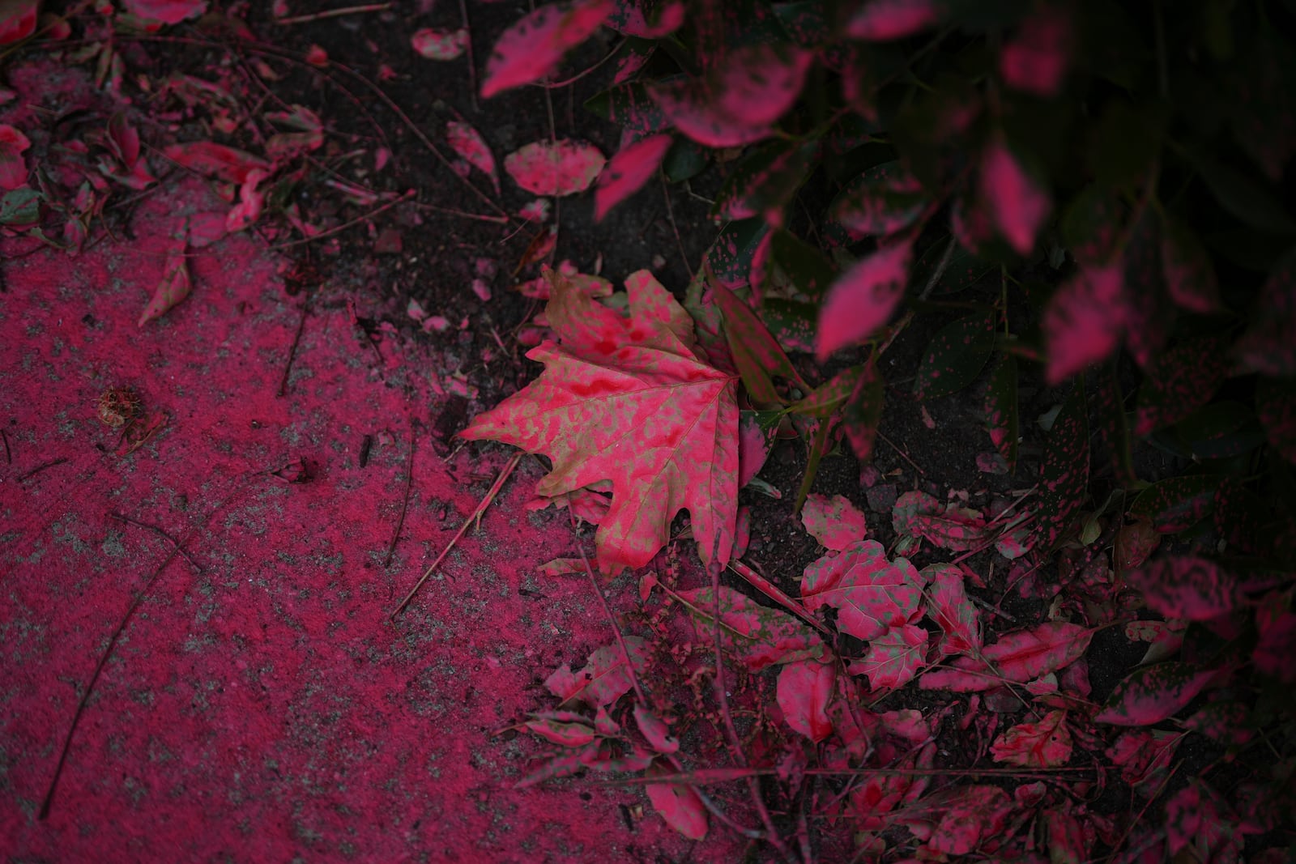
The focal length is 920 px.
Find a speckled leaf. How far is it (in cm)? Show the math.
Location: (630, 421)
Edge pixels: (555, 281), (703, 559)
Size in the image = sqrt((703 - 555)^2 + (559 - 281)^2) = 315 px
Physical size: about 13.3 cm
Distance from the camera = focal length * physical size / size in the image = 920 * 13.3 / 315 = 38.8 cm
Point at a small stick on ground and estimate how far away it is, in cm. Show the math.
Location: (460, 531)
Edge pixels: (390, 619), (522, 453)
Size in the image = sqrt((522 - 390)^2 + (619 - 453)^2) = 212 px
Physical size: about 9.4 cm
Distance from the camera = focal length * physical size / size in the image = 920 * 9.4 / 212 = 40.8 cm
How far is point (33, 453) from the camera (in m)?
0.415
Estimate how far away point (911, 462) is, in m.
0.412
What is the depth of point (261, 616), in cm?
39.6
